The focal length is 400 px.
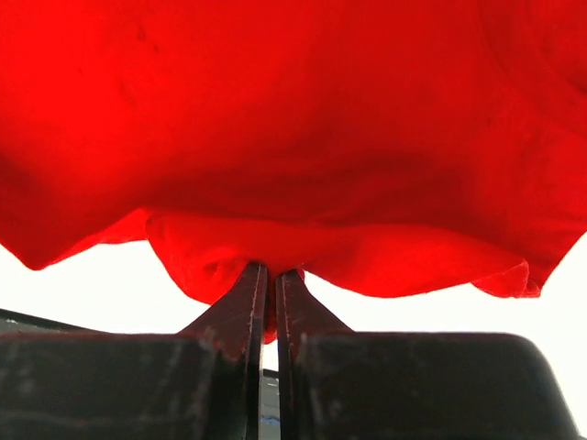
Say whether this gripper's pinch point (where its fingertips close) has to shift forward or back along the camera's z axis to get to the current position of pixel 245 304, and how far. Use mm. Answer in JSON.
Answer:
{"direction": "back", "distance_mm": 53}

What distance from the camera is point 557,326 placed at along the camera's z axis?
268mm

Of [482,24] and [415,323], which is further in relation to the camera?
[415,323]

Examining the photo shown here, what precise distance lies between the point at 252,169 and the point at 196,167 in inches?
1.41

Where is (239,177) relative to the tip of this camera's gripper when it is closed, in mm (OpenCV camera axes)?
(-24, -43, 85)

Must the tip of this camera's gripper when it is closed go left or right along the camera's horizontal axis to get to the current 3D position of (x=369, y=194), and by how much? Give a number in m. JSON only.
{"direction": "right", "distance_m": 0.049}

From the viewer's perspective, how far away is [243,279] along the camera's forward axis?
0.12m

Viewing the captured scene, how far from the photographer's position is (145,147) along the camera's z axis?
0.24m

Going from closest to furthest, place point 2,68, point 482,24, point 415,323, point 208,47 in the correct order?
point 482,24 < point 208,47 < point 2,68 < point 415,323

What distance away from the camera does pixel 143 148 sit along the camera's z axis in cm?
24.0

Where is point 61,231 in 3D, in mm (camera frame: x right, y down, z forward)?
(-157, 8, 263)

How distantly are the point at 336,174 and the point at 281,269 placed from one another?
105 mm

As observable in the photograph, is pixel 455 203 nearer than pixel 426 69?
No

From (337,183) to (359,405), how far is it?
0.640ft

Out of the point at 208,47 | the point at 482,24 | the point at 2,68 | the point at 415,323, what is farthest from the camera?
the point at 415,323

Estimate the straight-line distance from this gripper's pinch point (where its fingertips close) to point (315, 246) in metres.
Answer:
0.02

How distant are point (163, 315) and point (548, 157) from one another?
0.29 meters

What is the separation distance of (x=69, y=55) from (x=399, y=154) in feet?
0.64

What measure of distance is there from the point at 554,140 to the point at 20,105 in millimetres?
303

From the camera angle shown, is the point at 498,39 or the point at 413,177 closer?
the point at 498,39

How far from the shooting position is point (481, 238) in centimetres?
21.9

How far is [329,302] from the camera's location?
0.29 metres

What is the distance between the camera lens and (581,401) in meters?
0.30

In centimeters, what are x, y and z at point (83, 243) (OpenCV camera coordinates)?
(-14.2, 1.6, 26.2)

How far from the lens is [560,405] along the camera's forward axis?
3.2cm

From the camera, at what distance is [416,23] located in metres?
0.18

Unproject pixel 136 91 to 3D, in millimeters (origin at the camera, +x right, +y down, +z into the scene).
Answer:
(-90, -74, 223)
